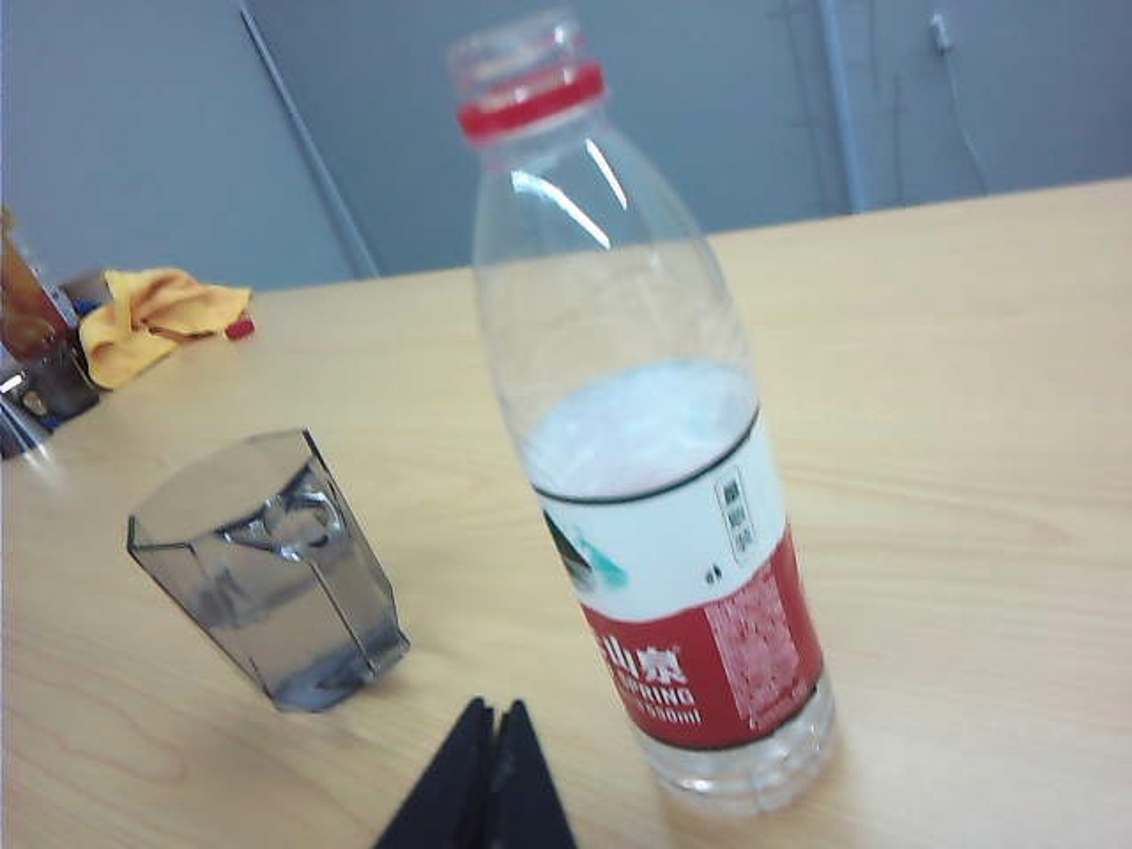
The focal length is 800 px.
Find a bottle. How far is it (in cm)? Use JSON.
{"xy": [614, 340], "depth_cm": 17.0}
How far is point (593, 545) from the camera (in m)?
0.195
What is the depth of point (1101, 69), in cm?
143.9
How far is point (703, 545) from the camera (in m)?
0.192
